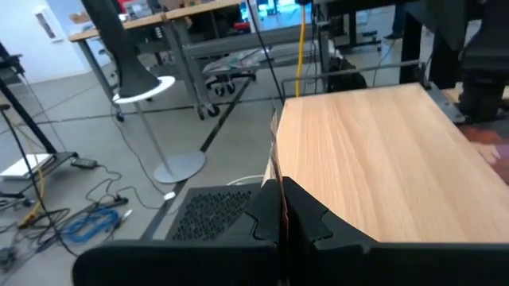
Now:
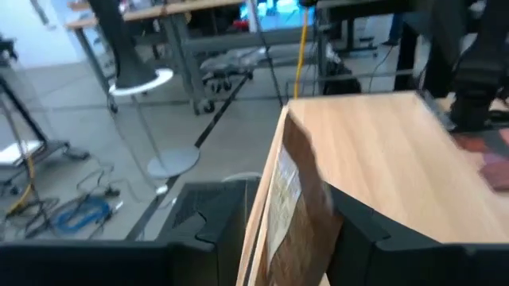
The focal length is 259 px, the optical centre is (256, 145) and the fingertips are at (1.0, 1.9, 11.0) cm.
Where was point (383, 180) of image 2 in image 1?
[386, 180]
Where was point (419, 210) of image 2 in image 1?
[427, 212]
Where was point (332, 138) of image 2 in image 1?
[332, 136]
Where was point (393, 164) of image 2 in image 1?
[397, 161]
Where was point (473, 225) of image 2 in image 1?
[488, 228]
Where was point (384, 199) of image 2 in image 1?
[387, 200]
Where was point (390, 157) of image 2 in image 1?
[394, 154]
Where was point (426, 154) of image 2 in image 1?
[432, 150]
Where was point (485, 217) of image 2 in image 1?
[501, 219]
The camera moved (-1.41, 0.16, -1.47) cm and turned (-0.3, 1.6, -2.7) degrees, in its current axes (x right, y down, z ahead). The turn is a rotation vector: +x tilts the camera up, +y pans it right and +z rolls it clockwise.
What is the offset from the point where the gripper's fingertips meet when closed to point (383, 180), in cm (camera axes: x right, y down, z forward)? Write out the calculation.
Match in image 1: (386, 180)
Lens distortion: small
Corrected for the turn = (386, 180) rotated by (0.3, -1.6, 2.7) degrees = (375, 184)
Shift in x = 375 − 383 = -8 px, too small to triangulate
Depth ≈ 24.9 cm
Right of the camera = (x − centre x) × depth ÷ focal length = (383 − 256) × 24.9 ÷ 259 = 12.2 cm
Down from the camera = (y − centre y) × depth ÷ focal length = (180 − 145) × 24.9 ÷ 259 = 3.4 cm
From the fingertips = (right, down, depth) − fingertips = (12.2, 3.4, 24.9) − (1.0, 1.9, 11.0) = (11.2, 1.5, 13.9) cm
Between the fingers? no
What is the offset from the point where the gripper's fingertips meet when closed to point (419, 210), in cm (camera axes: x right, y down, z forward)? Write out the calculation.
Match in image 1: (427, 212)
Lens distortion: small
Corrected for the turn = (427, 212) rotated by (0.3, -1.6, 2.7) degrees = (413, 217)
Shift in y = 217 − 210 = 7 px, too small to triangulate
Depth ≈ 21.4 cm
Right of the camera ≈ 13.6 cm
Down from the camera ≈ 5.5 cm
From the fingertips = (right, down, depth) − fingertips = (13.6, 5.5, 21.4) − (1.0, 1.9, 11.0) = (12.6, 3.6, 10.4) cm
Between the fingers? no
